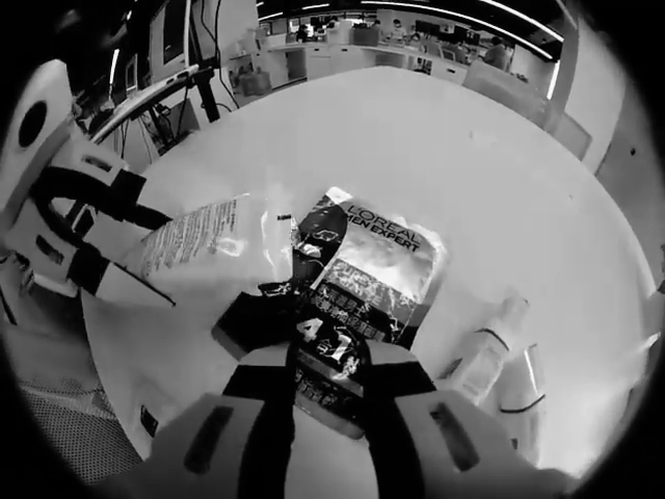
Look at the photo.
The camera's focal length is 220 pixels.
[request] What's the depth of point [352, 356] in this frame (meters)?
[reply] Its depth is about 0.117 meters.
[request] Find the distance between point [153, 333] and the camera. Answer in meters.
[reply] Somewhere near 0.124 meters.
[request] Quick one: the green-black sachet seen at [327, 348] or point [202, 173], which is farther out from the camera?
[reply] It's point [202, 173].
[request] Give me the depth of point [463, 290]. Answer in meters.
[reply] The depth is 0.137 meters.
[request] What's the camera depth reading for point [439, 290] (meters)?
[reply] Roughly 0.139 meters from the viewpoint.
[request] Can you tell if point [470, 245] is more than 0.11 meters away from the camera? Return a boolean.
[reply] true
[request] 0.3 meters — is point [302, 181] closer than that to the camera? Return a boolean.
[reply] true
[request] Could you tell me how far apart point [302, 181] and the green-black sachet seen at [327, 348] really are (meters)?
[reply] Best guess: 0.155 meters.
